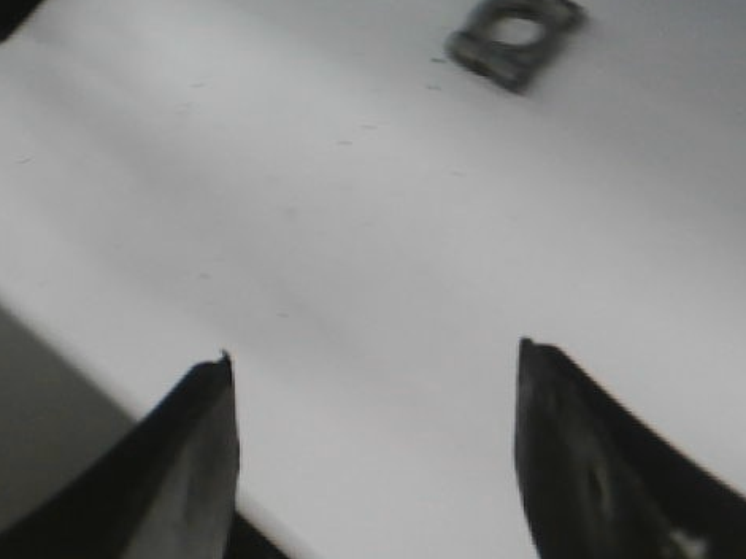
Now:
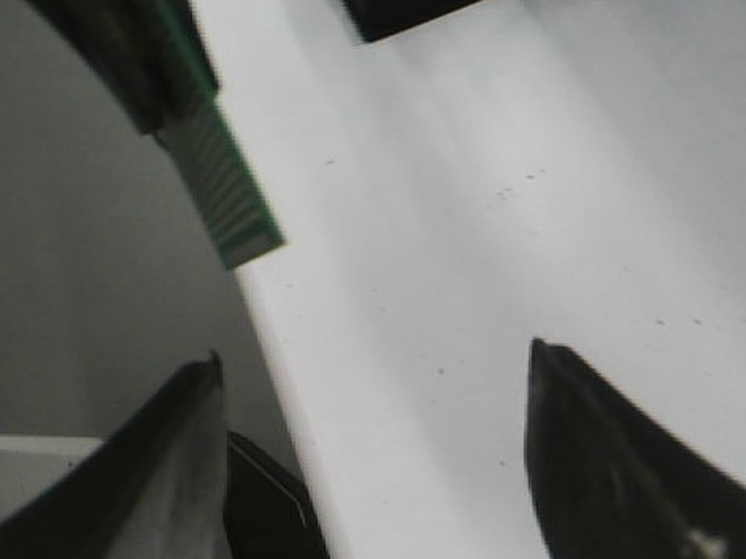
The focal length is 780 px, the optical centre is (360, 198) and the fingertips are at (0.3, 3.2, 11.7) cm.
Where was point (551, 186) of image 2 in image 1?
[219, 85]
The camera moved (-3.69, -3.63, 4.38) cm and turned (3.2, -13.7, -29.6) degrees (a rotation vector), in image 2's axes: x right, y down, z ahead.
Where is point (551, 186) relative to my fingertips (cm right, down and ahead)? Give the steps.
Same point in image 1: (219, 85)
Lens distortion: small
With the camera's turn undone = (219, 85) rotated by (-3.2, 13.7, 29.6) degrees = (461, 121)
Parallax in x = 461 - 551 = -90 px
Pixels from centre = 461 - 360 = 101 px
Depth = (focal length · move right - pixels from centre · move ahead) / parallax = (780 · (-3.69) - 101 · 4.38) / (-90) = (-2878.2 - 442.38) / (-90) = -3320.58 / (-90) = 36.9 cm
Right of the camera = (x - centre x) · depth / focal length = (551 - 360) · 36.9 / 780 = 9.0 cm
Down from the camera = (y - centre y) · depth / focal length = (186 - 198) · 36.9 / 780 = -0.6 cm
From the fingertips = (right, down, depth) - fingertips = (9.0, -0.6, 36.9) - (0.3, 3.2, 11.7) = (8.7, -3.8, 25.2) cm
Between the fingers? no
